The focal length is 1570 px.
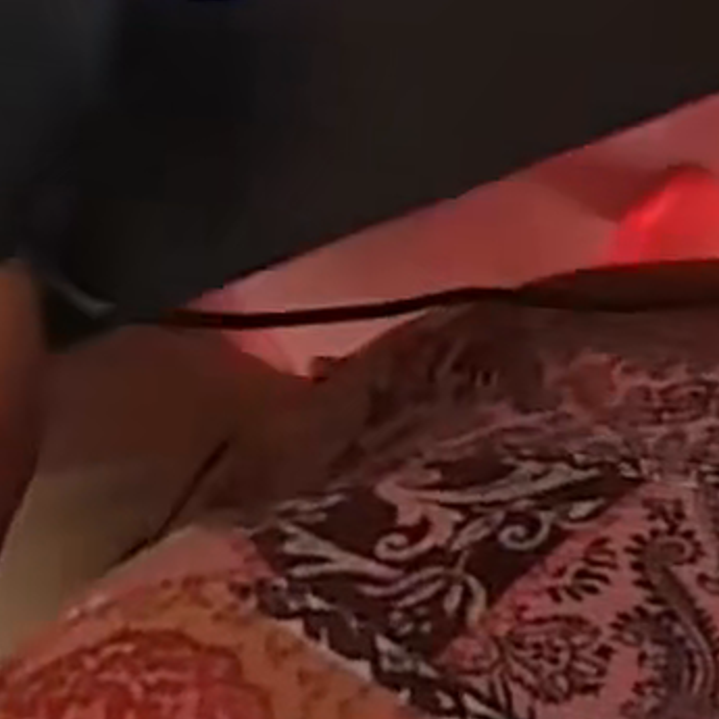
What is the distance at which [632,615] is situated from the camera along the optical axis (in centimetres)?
25.8

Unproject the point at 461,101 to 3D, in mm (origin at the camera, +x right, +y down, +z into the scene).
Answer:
(26, -66, 405)

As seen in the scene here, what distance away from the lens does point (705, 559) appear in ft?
0.867

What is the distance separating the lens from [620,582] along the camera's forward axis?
0.265 meters

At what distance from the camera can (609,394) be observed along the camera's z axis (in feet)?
1.163

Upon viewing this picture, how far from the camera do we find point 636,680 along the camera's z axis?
0.248 meters

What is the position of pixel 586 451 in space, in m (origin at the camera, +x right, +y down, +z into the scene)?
(0.046, 0.019, 0.319)

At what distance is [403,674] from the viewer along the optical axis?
0.834 feet

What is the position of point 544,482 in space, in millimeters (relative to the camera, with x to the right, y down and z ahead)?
(36, 24, 302)

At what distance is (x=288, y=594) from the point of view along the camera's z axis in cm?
27.6

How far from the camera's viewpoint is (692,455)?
299 millimetres

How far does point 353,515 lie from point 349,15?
0.158m

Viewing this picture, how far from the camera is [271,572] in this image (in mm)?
281
